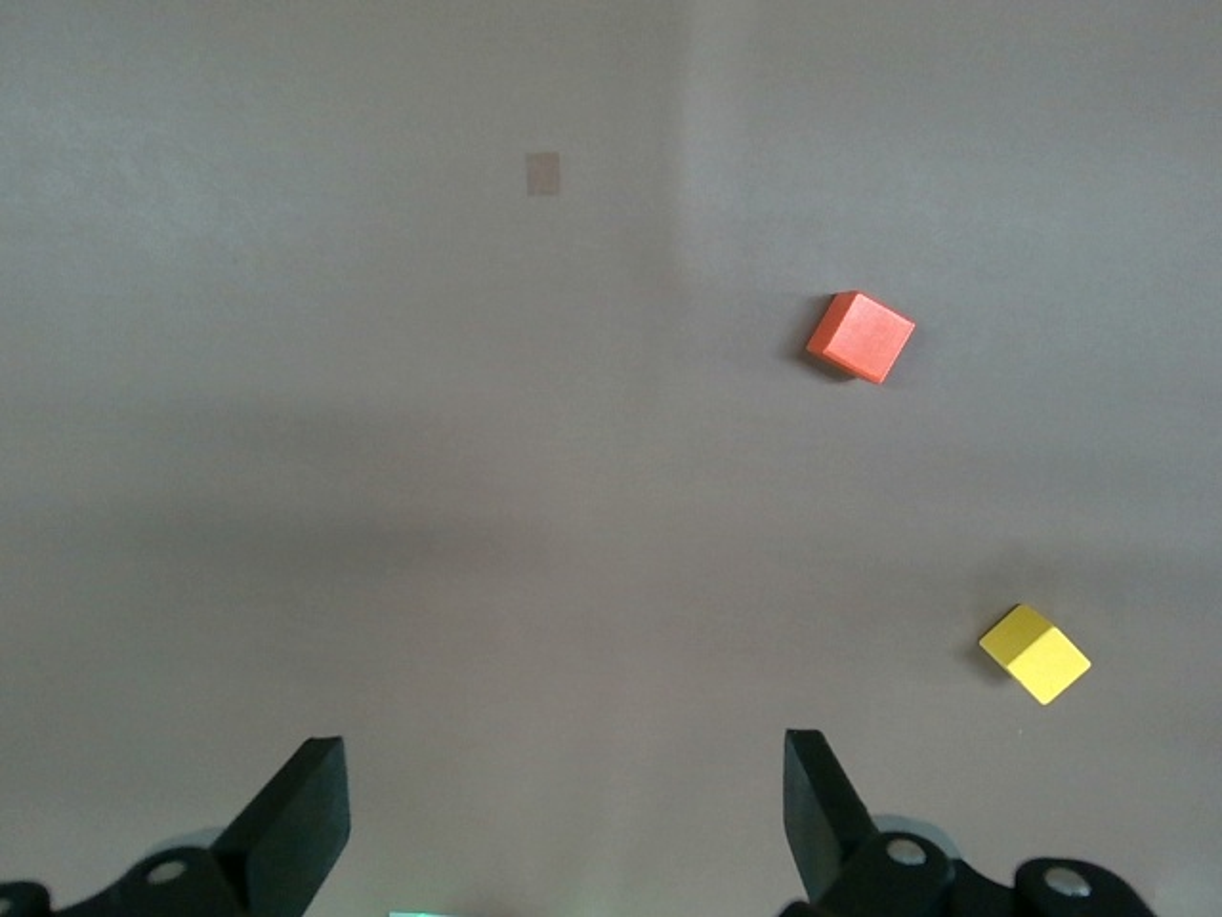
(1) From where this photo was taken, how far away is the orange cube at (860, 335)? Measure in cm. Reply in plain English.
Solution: Seen from the camera, the orange cube at (860, 335) lies at a depth of 51.5 centimeters.
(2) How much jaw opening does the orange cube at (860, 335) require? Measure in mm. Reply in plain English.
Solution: The width across the orange cube at (860, 335) works out to 63 millimeters.
